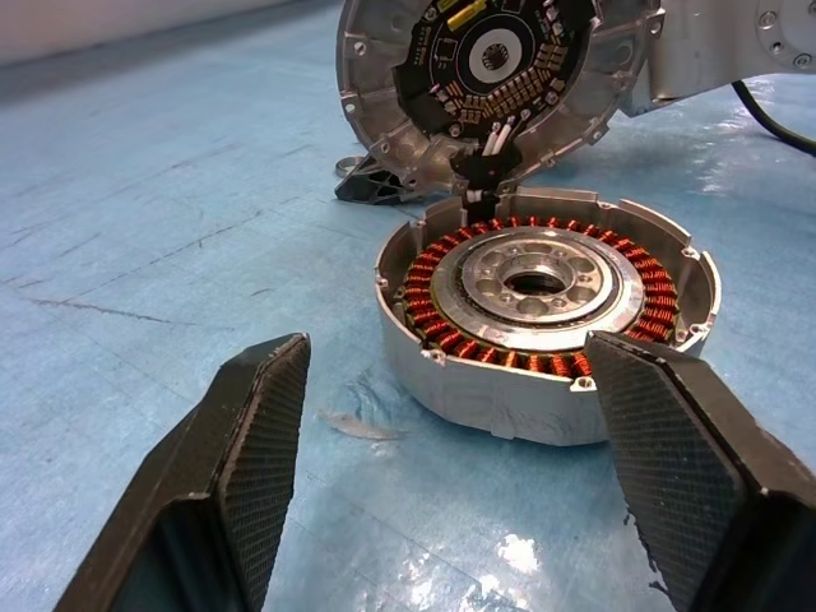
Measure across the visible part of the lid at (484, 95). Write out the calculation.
Physical size ~ 8.8 cm
Endpoints: (341, 95), (626, 95)
Apparent size = 626 - 341 = 285 px
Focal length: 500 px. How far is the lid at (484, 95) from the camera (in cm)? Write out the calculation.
Distance = focal length * physical size / apparent size = 500 * 8.8 / 285 = 15.4 cm
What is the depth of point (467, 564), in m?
0.108
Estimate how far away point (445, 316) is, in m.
0.140
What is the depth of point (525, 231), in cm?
16.5
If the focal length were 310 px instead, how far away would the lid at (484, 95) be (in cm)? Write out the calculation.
Distance = focal length * physical size / apparent size = 310 * 8.8 / 285 = 9.6 cm
